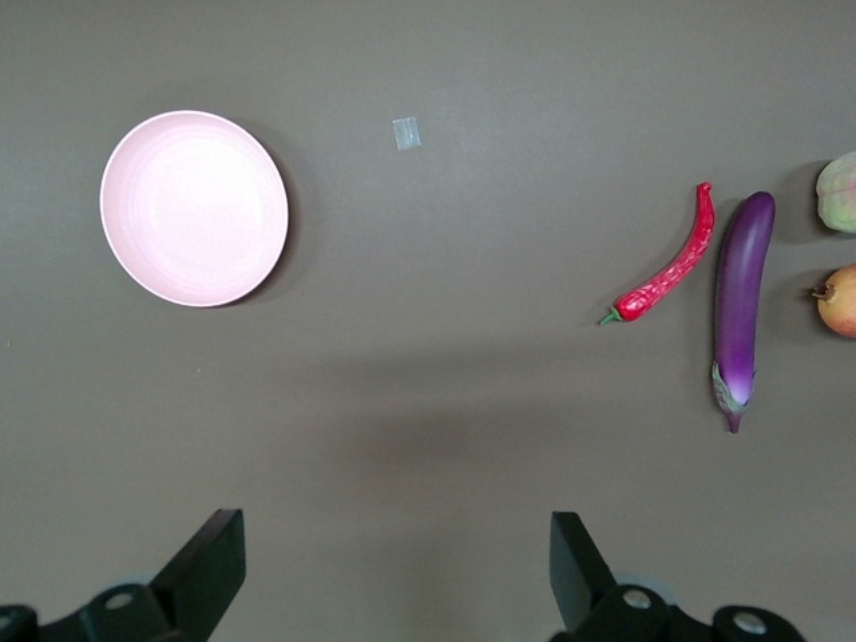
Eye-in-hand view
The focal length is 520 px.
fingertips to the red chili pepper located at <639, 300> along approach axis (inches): 14.6
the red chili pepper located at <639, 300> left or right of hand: right
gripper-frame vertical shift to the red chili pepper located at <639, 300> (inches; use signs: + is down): -2.3
